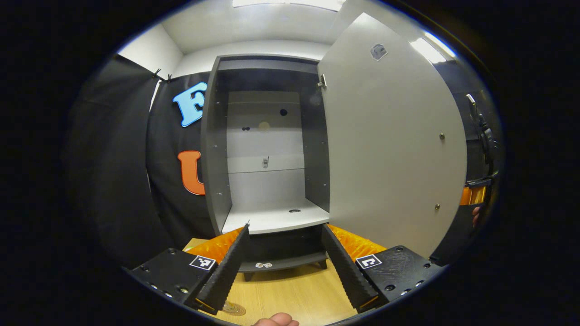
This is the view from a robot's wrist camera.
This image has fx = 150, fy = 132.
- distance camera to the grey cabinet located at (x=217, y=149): 42 centimetres
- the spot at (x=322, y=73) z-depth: 39 centimetres
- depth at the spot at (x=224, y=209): 42 centimetres
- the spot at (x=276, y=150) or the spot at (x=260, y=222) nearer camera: the spot at (x=260, y=222)
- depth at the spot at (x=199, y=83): 69 centimetres
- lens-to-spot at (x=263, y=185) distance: 62 centimetres
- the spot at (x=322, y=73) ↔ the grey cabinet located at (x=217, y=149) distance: 45 centimetres
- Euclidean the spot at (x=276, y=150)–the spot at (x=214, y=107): 35 centimetres
